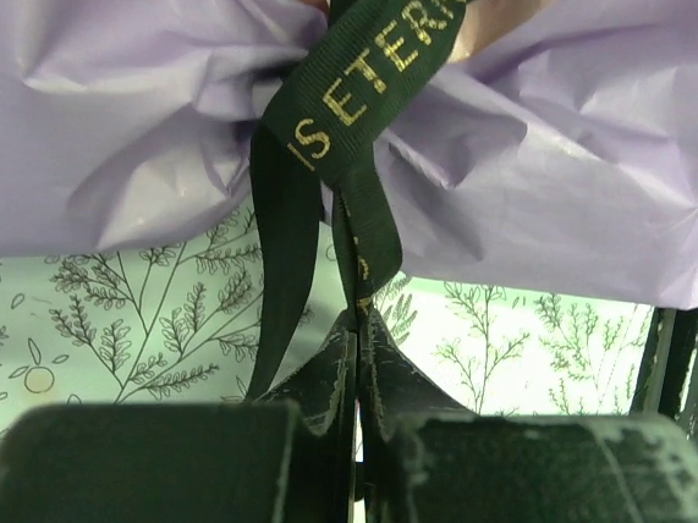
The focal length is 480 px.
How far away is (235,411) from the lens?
0.034 meters

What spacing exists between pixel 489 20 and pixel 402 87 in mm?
40

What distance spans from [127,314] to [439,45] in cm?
13.5

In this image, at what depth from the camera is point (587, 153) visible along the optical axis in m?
0.114

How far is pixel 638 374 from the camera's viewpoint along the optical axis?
0.747ft

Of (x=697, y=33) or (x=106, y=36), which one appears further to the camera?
(x=697, y=33)

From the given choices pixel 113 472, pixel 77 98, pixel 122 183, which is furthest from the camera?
pixel 122 183

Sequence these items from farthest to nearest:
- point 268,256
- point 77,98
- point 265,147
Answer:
1. point 268,256
2. point 265,147
3. point 77,98

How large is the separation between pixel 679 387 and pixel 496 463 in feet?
0.860

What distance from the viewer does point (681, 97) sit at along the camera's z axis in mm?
133

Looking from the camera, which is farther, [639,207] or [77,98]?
[639,207]

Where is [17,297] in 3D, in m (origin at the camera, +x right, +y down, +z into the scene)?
(-0.111, 0.012, 0.162)

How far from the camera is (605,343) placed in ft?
0.728

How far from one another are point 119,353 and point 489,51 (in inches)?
6.15

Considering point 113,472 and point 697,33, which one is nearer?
point 113,472

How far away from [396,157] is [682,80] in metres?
0.089

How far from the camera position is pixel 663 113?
0.133 m

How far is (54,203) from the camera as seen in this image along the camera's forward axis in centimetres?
9.6

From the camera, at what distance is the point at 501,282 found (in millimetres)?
145

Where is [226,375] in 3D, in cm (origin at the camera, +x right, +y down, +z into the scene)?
(-4.6, 4.3, 18.0)

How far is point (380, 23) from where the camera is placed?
0.347 ft

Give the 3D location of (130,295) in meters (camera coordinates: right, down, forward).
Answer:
(-0.077, 0.012, 0.171)

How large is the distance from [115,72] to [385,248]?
0.070m
